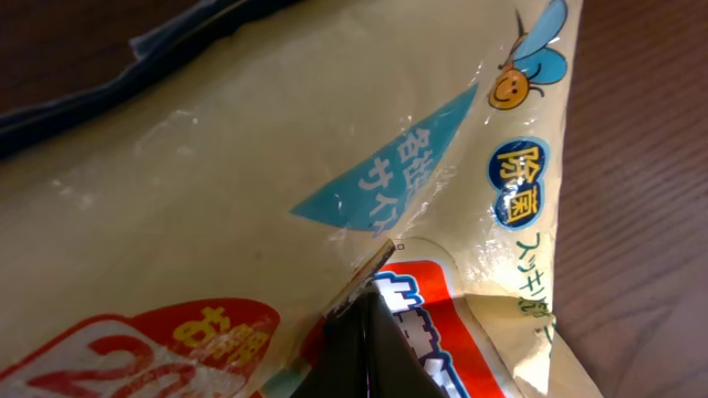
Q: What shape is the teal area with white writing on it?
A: A pointed triangle
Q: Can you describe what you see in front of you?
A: A shiny beige plastic package with colourful Japanese printing fills most of the view, resting on a dark brown surface. A dark gripper tip is at the bottom edge, close to a crease in the package. A dark strip runs along the upper left.
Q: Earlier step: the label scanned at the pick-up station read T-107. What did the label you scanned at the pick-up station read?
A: The label read T-107.
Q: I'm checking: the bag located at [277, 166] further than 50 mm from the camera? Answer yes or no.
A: Yes.
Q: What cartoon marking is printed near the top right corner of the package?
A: A smiling winged insect
